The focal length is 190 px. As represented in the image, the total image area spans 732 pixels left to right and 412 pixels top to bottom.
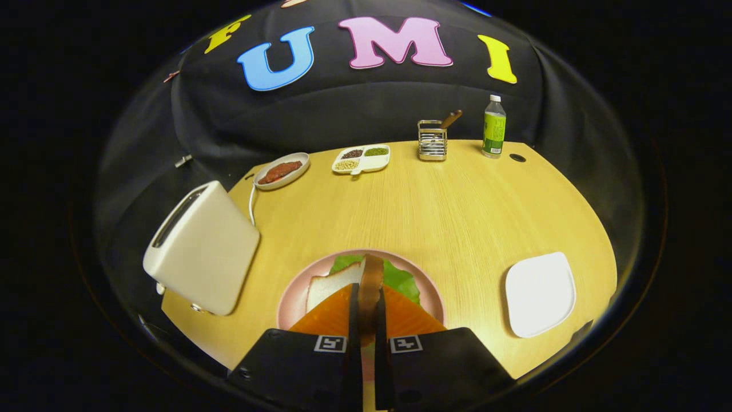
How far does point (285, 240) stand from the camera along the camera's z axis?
303 mm

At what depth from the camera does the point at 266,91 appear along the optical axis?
18.14 inches

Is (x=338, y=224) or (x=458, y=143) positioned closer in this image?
(x=338, y=224)

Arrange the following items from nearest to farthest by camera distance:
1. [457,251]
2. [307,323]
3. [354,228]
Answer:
[307,323], [457,251], [354,228]

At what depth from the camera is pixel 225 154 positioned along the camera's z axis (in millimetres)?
654

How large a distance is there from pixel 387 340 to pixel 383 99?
66.7cm

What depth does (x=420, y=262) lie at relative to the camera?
9.39 inches

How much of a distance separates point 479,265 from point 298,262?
26.2cm

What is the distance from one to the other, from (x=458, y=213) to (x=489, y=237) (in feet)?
0.237

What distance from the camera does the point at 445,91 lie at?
466 millimetres

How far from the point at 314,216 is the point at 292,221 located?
46mm

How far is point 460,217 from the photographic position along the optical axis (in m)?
0.291

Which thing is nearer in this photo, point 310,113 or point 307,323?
point 307,323

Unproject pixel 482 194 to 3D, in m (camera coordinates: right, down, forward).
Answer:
(0.220, -0.044, 0.326)

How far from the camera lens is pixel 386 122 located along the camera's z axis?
57.5cm

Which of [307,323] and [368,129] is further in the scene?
[368,129]

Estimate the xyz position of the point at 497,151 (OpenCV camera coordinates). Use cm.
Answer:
(35.2, -19.8, 41.4)

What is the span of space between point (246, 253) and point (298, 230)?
0.351 ft

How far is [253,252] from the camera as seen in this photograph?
275mm

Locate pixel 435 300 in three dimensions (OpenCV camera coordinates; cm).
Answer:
(7.0, 10.9, 17.6)

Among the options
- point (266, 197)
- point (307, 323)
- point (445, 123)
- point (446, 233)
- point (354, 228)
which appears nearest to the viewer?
point (307, 323)

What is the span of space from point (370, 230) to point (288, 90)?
2.052ft

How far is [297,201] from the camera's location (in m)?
0.392
